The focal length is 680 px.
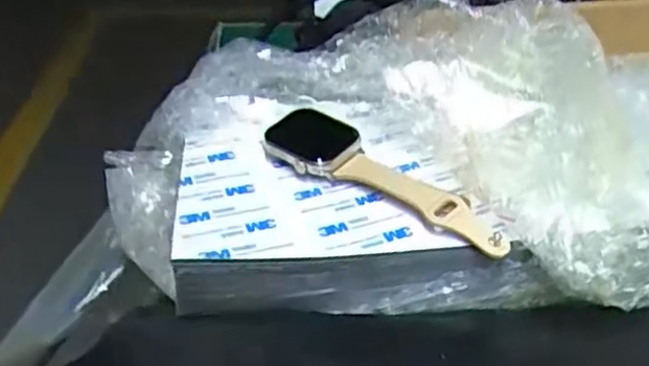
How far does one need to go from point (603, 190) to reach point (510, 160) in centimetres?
4.4

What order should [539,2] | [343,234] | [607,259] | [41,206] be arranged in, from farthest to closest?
[41,206] > [539,2] > [343,234] > [607,259]

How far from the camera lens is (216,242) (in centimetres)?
28.3

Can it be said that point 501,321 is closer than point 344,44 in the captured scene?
Yes

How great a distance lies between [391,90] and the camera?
1.081ft

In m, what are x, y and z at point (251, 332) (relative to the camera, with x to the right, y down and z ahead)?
(-0.031, 0.064, 0.293)

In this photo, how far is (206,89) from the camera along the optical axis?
37.3 centimetres

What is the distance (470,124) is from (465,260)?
68 millimetres

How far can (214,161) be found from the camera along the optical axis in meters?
0.331

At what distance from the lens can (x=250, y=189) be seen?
0.317 metres

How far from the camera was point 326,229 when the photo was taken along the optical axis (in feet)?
0.962

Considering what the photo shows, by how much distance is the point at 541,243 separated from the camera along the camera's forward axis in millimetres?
264

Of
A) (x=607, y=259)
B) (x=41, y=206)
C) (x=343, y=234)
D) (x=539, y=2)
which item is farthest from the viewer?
(x=41, y=206)

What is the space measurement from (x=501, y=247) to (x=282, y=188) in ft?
0.343

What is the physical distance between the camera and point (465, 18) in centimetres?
34.9

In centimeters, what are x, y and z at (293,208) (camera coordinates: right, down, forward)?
(-1.3, 1.1, 30.5)

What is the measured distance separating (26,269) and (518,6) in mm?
341

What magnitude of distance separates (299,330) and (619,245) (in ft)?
0.460

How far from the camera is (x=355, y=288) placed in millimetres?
290

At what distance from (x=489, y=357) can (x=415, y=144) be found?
0.357 ft

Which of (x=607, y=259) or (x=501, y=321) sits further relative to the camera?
(x=501, y=321)

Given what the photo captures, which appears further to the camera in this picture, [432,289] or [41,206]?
[41,206]

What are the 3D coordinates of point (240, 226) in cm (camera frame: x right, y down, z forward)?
(-3.5, 1.9, 29.3)
